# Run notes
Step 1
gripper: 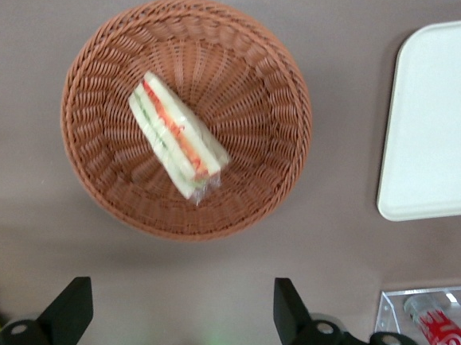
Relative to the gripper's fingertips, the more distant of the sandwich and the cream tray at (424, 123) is the cream tray.
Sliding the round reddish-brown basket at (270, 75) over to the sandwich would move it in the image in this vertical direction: down.
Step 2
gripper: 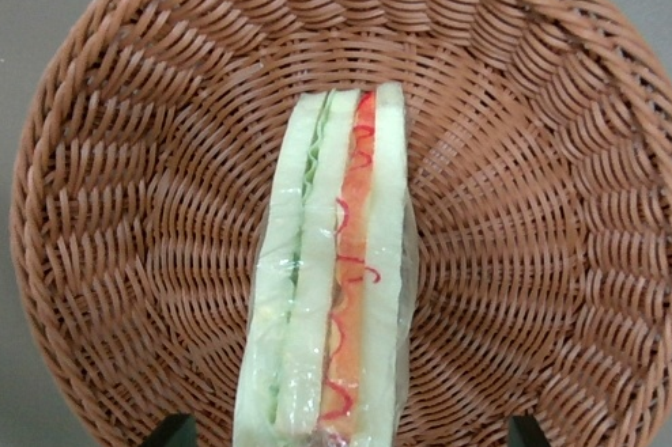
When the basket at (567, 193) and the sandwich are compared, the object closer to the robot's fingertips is the sandwich.
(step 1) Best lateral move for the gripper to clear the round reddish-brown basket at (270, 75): left.
